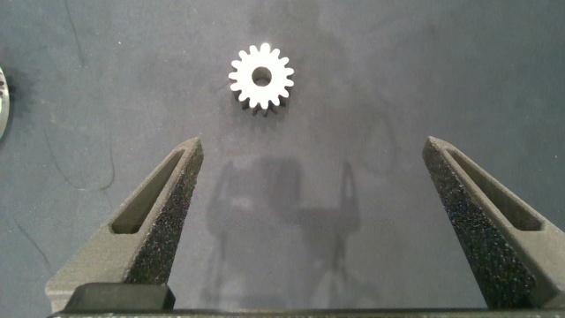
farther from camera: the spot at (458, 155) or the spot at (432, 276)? the spot at (432, 276)
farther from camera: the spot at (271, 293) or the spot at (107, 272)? the spot at (271, 293)
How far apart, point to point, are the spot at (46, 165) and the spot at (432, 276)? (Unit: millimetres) They're about 349 millimetres apart.
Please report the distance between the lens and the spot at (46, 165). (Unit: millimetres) It's about 234 millimetres away.
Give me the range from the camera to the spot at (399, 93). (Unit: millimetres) 262 millimetres or so.
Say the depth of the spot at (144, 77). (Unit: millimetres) 241 millimetres or so.
